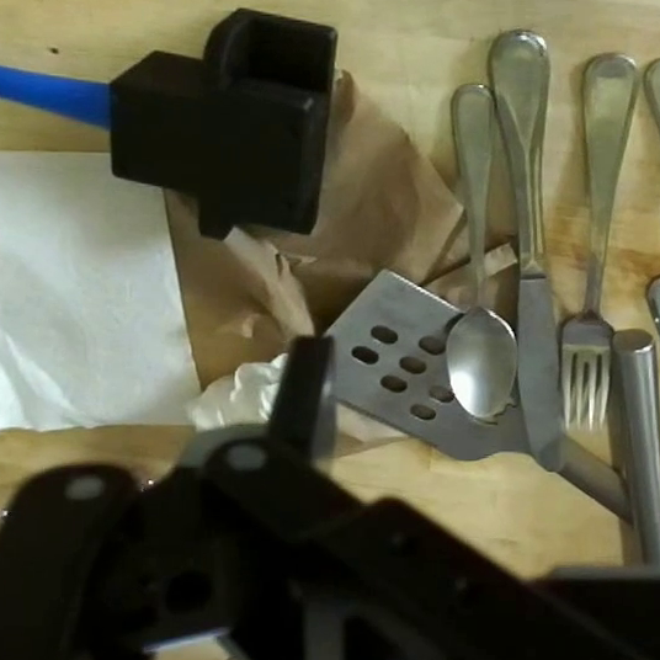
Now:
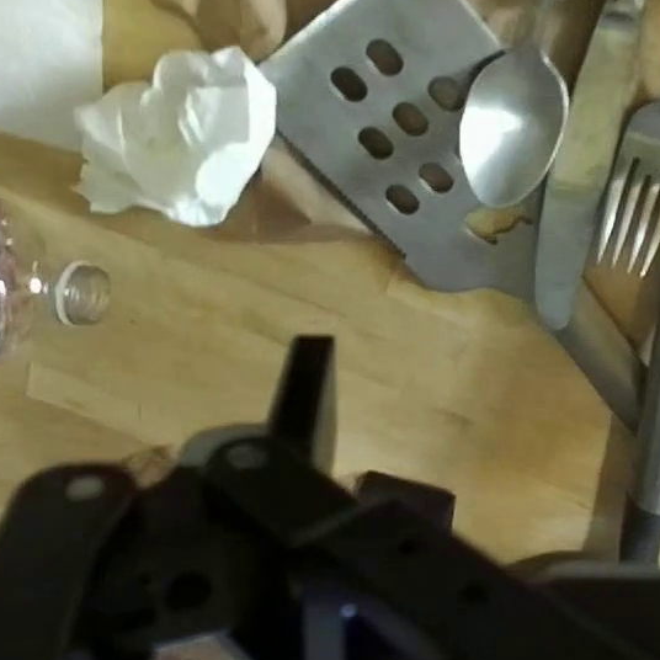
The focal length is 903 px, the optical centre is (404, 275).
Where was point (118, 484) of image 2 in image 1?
on the gripper
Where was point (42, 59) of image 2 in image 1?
[155, 376]
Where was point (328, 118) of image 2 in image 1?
[357, 377]
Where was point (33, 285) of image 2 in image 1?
hidden
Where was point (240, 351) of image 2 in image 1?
hidden
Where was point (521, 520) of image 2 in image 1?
hidden
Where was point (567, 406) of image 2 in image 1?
[583, 518]
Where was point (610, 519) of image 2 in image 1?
hidden
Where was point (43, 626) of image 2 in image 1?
on the gripper
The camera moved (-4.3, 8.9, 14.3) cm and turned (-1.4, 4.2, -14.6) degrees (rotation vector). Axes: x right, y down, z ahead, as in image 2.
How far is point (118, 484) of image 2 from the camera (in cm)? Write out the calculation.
Match in image 1: it moves with the camera, so can't triangulate
Estimated depth ≈ 10.8 cm
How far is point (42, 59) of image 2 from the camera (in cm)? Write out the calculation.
Match in image 1: (155, 376)
Lens distortion: small
With the camera's turn undone = (155, 376) rotated by (1.4, -4.2, 14.6) degrees = (68, 280)
Parallax in y = 280 − 59 = 221 px
Pixels from centre = 280 − 275 = 5 px
Depth = (focal length × move down − pixels from centre × move ahead) / parallax = (903 × 8.9 − 5 × 14.3) / 221 = (8036.7 − 71.5) / 221 = 7965.2 / 221 = 36.0 cm
